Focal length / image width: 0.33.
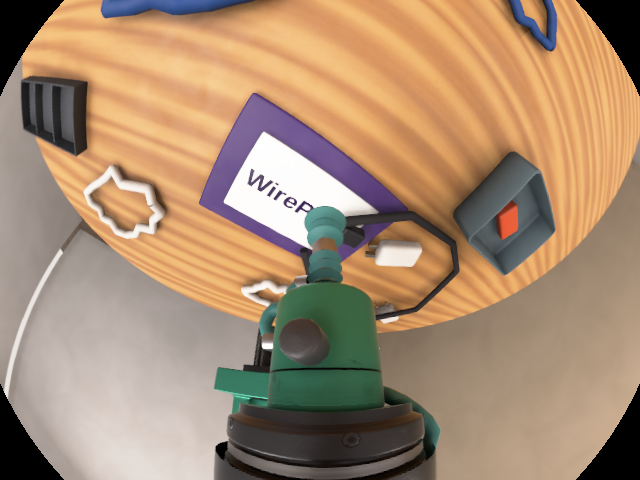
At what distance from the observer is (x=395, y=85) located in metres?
0.123

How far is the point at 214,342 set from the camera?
1.498 meters

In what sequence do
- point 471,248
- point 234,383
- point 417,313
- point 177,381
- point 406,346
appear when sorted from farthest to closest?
point 406,346 → point 177,381 → point 234,383 → point 417,313 → point 471,248

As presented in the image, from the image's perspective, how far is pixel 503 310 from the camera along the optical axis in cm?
107.3

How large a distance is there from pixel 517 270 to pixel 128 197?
0.668m

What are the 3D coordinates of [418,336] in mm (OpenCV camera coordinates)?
(928, 909, 1700)

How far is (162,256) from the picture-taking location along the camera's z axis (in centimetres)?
26.8

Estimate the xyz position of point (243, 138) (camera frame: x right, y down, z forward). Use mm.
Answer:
(-62, -83, 151)

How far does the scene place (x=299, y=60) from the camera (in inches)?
4.42

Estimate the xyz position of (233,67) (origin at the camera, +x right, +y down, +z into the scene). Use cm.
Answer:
(-6.5, -12.9, 11.2)

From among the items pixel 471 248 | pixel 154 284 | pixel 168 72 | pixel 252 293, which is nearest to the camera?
pixel 168 72

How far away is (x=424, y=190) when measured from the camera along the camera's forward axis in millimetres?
189

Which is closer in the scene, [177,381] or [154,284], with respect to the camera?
[177,381]

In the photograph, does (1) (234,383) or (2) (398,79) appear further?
(1) (234,383)

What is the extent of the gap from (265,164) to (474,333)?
180.9 centimetres

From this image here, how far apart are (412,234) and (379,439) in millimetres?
228

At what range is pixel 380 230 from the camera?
0.724 ft

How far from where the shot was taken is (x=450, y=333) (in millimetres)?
1417

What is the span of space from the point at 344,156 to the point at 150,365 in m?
1.915

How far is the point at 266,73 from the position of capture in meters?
0.118

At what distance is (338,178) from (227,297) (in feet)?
0.952

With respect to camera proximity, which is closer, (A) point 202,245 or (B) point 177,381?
(A) point 202,245

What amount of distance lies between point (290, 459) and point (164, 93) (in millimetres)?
232
